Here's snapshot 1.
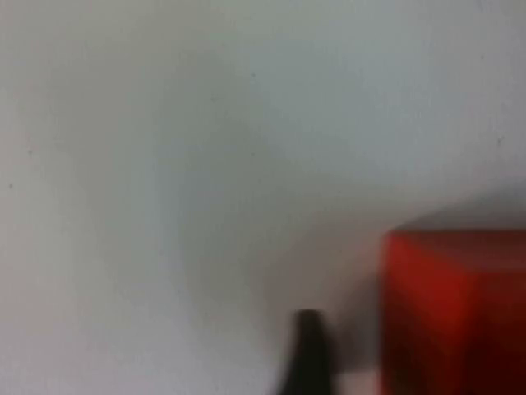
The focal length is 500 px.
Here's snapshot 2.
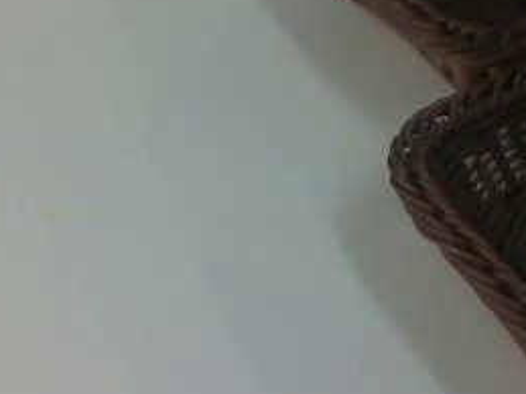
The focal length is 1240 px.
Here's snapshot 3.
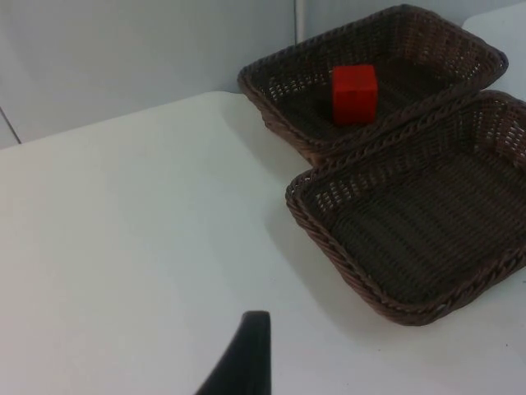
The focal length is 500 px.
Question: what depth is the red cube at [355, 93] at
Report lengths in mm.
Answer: 586

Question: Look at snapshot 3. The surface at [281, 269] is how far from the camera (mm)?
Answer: 516

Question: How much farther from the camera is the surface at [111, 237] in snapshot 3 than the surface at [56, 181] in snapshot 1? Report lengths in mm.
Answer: 432

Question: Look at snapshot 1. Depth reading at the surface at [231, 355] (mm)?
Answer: 131

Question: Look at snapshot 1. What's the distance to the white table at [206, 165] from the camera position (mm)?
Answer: 128

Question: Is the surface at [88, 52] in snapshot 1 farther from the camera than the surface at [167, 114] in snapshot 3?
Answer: No

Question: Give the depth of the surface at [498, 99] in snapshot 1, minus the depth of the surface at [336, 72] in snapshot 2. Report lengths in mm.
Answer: -494

